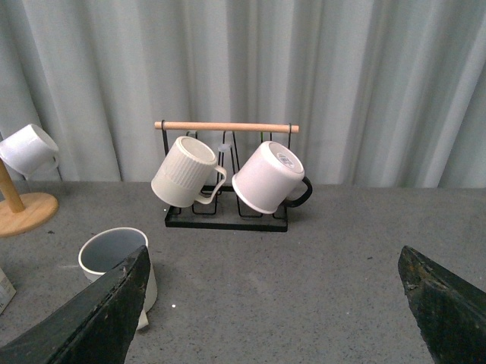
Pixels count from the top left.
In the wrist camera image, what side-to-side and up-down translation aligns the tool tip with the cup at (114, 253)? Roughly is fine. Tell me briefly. Correction is 7 inches to the left and 9 inches down.
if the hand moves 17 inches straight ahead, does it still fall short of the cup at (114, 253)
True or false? False.
